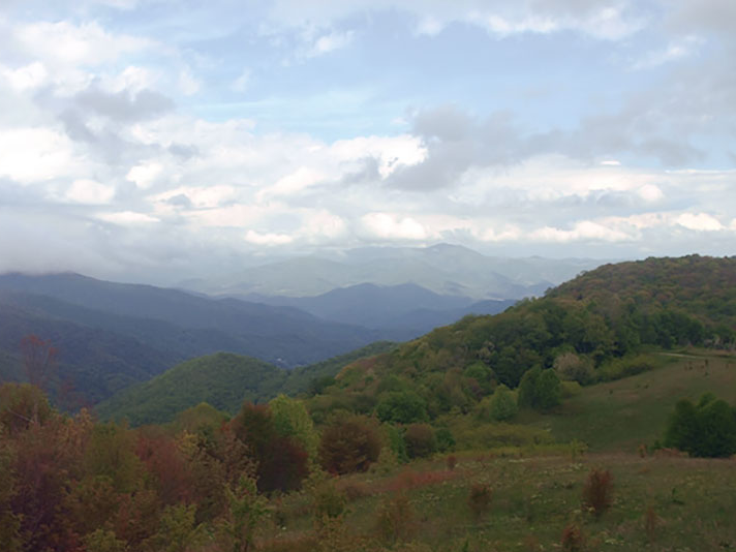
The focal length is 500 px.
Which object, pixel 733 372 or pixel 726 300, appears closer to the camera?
pixel 733 372

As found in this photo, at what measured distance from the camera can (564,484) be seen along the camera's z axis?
51.7 feet

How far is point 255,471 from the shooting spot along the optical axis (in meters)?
27.8

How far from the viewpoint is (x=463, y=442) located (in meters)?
38.7

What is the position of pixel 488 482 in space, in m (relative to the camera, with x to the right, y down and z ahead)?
(4.12, 7.08, 16.92)

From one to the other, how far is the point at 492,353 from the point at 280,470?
44.0 m

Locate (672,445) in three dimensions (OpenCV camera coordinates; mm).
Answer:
(17951, 10006, 29276)

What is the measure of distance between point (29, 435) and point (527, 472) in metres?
16.7

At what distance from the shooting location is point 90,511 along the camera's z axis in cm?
1073

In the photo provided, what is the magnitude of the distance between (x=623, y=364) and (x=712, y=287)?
33732 mm

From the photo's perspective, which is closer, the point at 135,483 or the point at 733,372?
the point at 135,483

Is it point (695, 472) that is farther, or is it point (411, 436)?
point (411, 436)

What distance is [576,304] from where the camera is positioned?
2906 inches

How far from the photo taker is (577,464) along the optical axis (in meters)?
20.1

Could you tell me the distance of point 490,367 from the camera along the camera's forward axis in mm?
66369

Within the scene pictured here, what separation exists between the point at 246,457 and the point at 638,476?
1965 cm

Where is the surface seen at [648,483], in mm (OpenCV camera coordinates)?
(8697, 6443, 15357)

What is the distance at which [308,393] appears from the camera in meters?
76.6

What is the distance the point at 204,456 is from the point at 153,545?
914 cm

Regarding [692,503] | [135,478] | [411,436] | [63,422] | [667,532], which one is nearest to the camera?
[667,532]

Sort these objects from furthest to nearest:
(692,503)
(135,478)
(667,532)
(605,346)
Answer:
(605,346), (135,478), (692,503), (667,532)

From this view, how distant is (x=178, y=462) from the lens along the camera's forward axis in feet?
68.8

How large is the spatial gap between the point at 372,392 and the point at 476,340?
19.0 m
